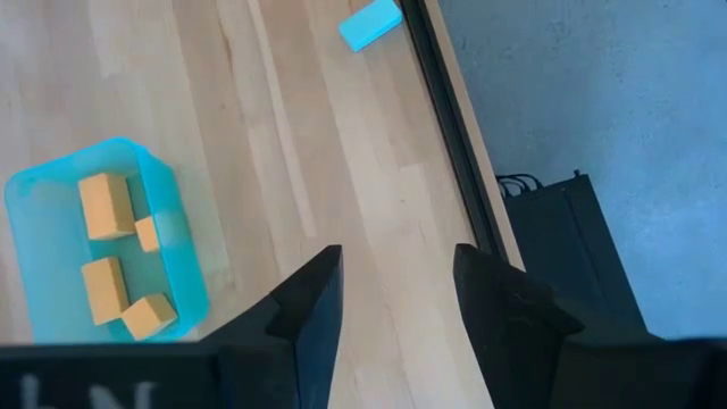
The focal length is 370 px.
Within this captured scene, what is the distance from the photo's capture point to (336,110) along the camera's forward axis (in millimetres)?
384

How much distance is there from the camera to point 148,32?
1.334 ft

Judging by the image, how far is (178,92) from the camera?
1.302 feet

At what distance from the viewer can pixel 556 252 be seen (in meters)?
0.68

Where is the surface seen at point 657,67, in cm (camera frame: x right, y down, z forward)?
(93.7, -42.8, 115.0)

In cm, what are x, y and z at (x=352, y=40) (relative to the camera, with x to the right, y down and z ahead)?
(-0.8, -16.8, 37.9)

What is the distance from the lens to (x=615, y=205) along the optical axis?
111.2cm

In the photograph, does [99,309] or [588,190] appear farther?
[588,190]

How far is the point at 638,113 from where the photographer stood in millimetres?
1139

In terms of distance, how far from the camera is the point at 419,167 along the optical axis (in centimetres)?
37.1

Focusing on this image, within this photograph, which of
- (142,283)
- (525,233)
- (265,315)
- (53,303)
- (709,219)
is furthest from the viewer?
(709,219)

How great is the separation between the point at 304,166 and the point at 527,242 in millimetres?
490

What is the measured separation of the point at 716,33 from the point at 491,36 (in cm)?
69.4

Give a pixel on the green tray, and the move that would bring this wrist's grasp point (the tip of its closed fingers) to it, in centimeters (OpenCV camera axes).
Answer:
(23, 194), offset (-31.7, -2.6, 22.4)

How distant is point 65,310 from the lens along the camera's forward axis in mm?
341

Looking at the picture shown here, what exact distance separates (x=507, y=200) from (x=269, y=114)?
1.604ft

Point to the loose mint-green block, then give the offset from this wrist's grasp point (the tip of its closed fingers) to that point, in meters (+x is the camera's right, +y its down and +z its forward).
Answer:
[372, 24], offset (0.002, -0.203, 0.269)

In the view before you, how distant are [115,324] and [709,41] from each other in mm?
1678

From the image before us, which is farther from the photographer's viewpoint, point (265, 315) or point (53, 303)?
point (53, 303)
